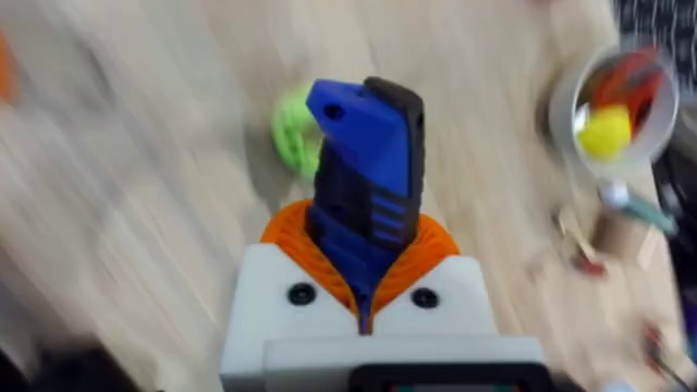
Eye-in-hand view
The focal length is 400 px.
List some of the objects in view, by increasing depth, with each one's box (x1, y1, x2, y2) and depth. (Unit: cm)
- orange object: [0, 34, 14, 102], 33.2 cm
- green ring: [271, 86, 321, 177], 39.1 cm
- yellow object: [576, 105, 632, 161], 45.6 cm
- orange object: [590, 47, 664, 135], 45.9 cm
- white bowl: [549, 46, 678, 180], 47.2 cm
- brown cylinder: [591, 210, 651, 262], 52.2 cm
- teal tube: [599, 182, 678, 236], 52.5 cm
- red plastic object: [575, 253, 607, 278], 54.9 cm

